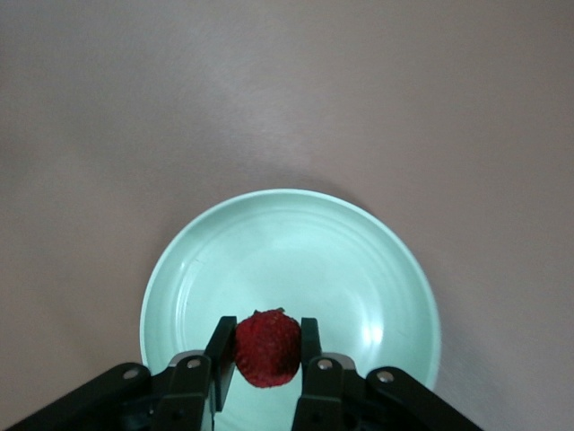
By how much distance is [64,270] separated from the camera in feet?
0.86

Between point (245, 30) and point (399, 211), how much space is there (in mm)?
168

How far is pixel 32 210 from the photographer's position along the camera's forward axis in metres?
0.26

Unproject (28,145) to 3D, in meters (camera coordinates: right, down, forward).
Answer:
(-0.197, -0.055, 0.260)

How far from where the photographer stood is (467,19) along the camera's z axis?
23.5cm

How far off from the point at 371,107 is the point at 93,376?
0.29 meters

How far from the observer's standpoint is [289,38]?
9.57 inches

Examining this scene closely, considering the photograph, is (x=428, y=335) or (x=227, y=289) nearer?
(x=428, y=335)

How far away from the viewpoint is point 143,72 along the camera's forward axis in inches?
9.88

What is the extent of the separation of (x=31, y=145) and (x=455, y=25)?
0.32 m

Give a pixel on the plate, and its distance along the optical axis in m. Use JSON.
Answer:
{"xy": [180, 297], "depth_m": 0.246}

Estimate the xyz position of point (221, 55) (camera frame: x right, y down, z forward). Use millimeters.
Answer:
(-48, -117, 247)

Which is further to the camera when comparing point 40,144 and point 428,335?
point 40,144

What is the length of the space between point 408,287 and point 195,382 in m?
0.16

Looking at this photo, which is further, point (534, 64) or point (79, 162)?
point (79, 162)

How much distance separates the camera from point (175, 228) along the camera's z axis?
0.26 meters

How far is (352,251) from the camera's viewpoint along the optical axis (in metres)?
0.24

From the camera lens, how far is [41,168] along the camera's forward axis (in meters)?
0.26
